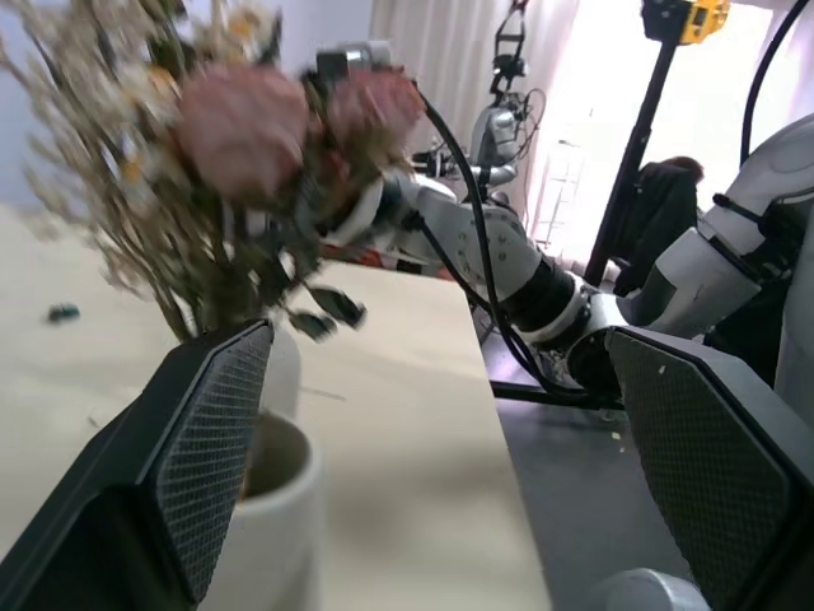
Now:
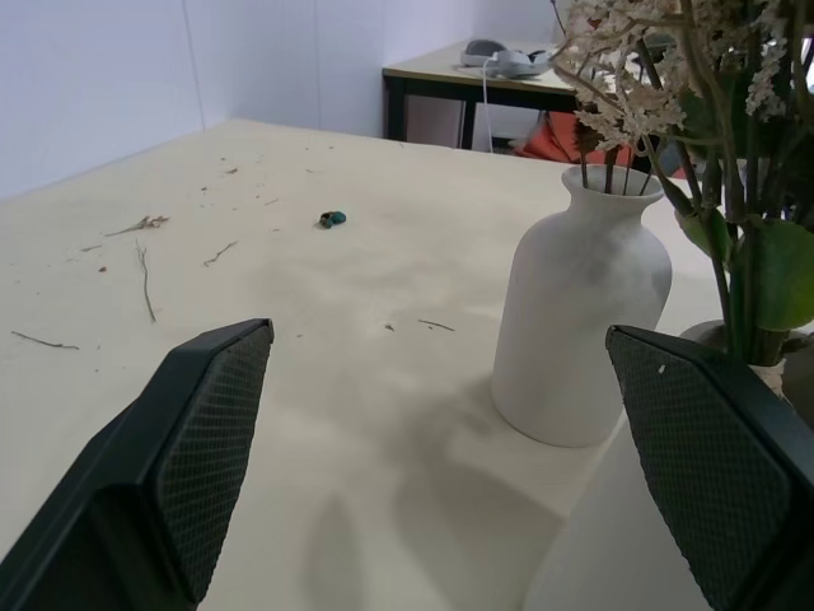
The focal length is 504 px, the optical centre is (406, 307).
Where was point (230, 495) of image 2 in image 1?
on the gripper
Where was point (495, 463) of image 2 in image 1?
hidden
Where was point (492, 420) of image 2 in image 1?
hidden
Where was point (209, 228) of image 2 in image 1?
out of view
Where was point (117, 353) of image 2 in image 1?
out of view
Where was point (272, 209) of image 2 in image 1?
out of view
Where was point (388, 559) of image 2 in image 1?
out of view
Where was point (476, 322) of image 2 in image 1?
hidden
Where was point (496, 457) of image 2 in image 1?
hidden
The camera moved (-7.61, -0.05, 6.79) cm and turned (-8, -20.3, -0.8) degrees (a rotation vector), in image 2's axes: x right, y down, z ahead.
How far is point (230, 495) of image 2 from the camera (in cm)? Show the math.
In image 1: it moves with the camera, so can't triangulate
Estimated depth ≈ 7.7 cm
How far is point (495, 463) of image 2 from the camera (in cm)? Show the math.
In image 1: hidden, so can't triangulate
Estimated depth ≈ 26.4 cm
